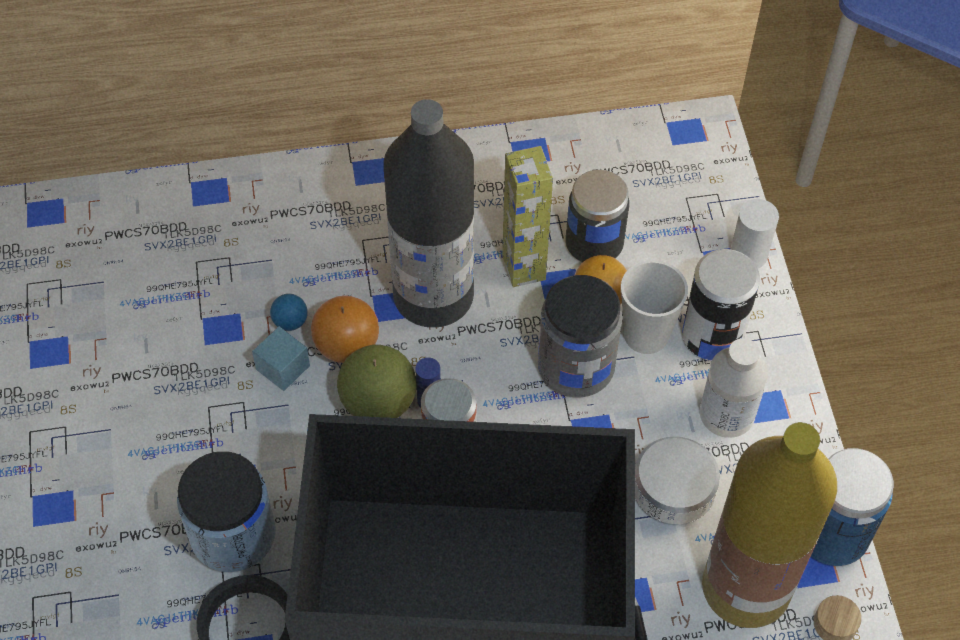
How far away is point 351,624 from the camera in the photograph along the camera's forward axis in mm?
1393

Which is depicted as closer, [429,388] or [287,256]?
[429,388]

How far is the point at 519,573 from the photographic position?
5.225ft

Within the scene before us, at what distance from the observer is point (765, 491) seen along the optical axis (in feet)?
4.467

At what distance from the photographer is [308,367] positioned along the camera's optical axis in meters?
1.716

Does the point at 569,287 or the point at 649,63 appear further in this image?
the point at 649,63

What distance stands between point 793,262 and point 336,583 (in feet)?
4.633

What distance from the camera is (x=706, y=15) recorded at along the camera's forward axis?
1.788 meters

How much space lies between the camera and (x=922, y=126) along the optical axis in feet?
9.615

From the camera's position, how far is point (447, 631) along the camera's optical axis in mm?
1395

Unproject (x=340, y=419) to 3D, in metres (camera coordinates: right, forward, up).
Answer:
(-0.128, 1.493, -0.092)

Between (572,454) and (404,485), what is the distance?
18.1cm

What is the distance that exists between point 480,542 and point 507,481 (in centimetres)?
7.7

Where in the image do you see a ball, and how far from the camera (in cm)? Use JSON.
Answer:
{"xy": [288, 312], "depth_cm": 171.1}

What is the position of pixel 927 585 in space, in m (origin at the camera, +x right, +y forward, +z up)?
(0.679, 2.464, -0.403)

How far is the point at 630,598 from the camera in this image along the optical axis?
1.402m

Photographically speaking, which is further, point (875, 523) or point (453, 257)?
point (453, 257)

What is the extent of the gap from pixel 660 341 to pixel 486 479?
0.855 ft
